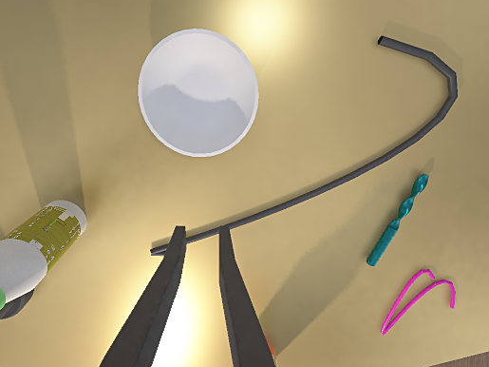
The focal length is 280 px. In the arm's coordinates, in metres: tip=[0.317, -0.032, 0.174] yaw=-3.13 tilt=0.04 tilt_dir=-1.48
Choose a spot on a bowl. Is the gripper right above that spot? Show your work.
Bowl: at (197, 92)
Going straight down, the gripper lands at: (210, 166)
Offset right in the picture ≈ -0.011 m
Offset up in the picture ≈ 0.069 m
Picture right, in the arm's axes = (cos(yaw), sin(yaw)) = (cos(-3.13), sin(-3.13)) = (-1.000, -0.012)
Picture up, in the arm's axes = (-sin(yaw), cos(yaw)) = (0.012, -1.000)
Move = offset right × picture right + offset up × picture up = -0.011 × (-1.000, -0.012) + 0.069 × (0.012, -1.000) = (0.012, -0.069) m
Target = tip + move = (0.317, -0.032) + (0.012, -0.069) = (0.329, -0.101) m
Length of the move = √(0.012² + (-0.069)²) = 0.070 m
Lined up (within 0.02 m)? 0.070 ≥ 0.02, so no
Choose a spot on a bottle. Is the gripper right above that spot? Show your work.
Bottle: at (16, 263)
Going straight down, the gripper lands at: (210, 166)
Offset right in the picture ≈ -0.142 m
Offset up in the picture ≈ -0.048 m
Picture right, in the arm's axes = (cos(yaw), sin(yaw)) = (cos(-3.13), sin(-3.13)) = (-1.000, -0.012)
Picture up, in the arm's axes = (-sin(yaw), cos(yaw)) = (0.012, -1.000)
Move = offset right × picture right + offset up × picture up = -0.142 × (-1.000, -0.012) + (-0.048) × (0.012, -1.000) = (0.141, 0.050) m
Target = tip + move = (0.317, -0.032) + (0.141, 0.050) = (0.458, 0.018) m
Length of the move = √(0.141² + 0.050²) = 0.150 m
Lined up (within 0.02 m)? 0.150 ≥ 0.02, so no
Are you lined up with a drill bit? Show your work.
Drill bit: at (395, 223)
Going straight down, the gripper lands at: (210, 166)
Offset right in the picture ≈ 0.201 m
Offset up in the picture ≈ -0.059 m
Picture right, in the arm's axes = (cos(yaw), sin(yaw)) = (cos(-3.13), sin(-3.13)) = (-1.000, -0.012)
Picture up, in the arm's axes = (-sin(yaw), cos(yaw)) = (0.012, -1.000)
Move = offset right × picture right + offset up × picture up = 0.201 × (-1.000, -0.012) + (-0.059) × (0.012, -1.000) = (-0.202, 0.057) m
Target = tip + move = (0.317, -0.032) + (-0.202, 0.057) = (0.115, 0.025) m
Length of the move = √((-0.202)² + 0.057²) = 0.210 m
Lined up (within 0.02 m)? 0.210 ≥ 0.02, so no
